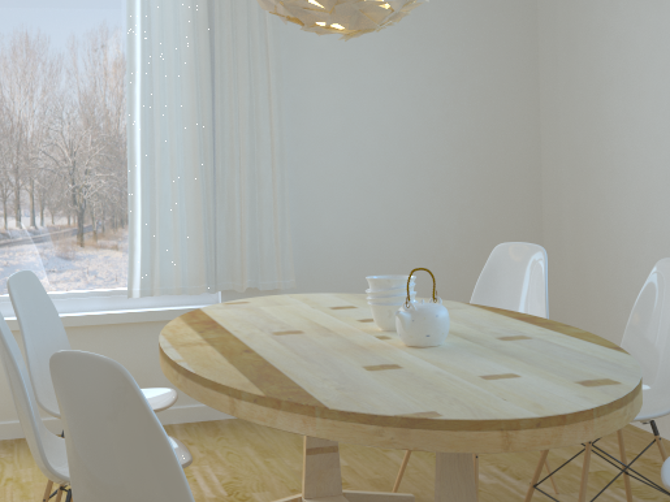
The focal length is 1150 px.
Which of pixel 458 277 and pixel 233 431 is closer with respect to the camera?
pixel 233 431

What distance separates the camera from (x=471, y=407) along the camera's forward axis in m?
2.40

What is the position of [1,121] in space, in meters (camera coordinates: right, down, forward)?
(-1.53, -0.60, 5.32)

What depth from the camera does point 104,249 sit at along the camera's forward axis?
5.50 m

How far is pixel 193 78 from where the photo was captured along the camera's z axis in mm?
5344

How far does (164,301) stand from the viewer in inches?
219

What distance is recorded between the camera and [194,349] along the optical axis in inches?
127

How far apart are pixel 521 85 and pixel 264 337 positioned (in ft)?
9.83

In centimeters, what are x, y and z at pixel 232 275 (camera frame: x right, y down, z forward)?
(-48, 11, 548)

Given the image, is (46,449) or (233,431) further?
(233,431)

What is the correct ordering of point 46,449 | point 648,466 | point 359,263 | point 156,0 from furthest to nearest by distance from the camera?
point 359,263
point 156,0
point 648,466
point 46,449

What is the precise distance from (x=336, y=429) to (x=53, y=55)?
3.46m

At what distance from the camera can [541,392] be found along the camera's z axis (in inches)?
99.5

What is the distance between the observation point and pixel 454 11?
578 cm

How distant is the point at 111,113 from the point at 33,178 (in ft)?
1.54

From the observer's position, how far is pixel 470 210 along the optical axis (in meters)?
5.88

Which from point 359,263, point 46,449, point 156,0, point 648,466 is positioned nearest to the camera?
point 46,449

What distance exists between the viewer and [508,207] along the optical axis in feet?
19.5

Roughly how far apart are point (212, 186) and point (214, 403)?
2732mm

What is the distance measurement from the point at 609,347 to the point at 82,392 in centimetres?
147

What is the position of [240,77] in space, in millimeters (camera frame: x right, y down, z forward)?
(-452, -826, 5439)

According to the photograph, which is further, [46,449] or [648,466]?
[648,466]

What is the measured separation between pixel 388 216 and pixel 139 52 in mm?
1463
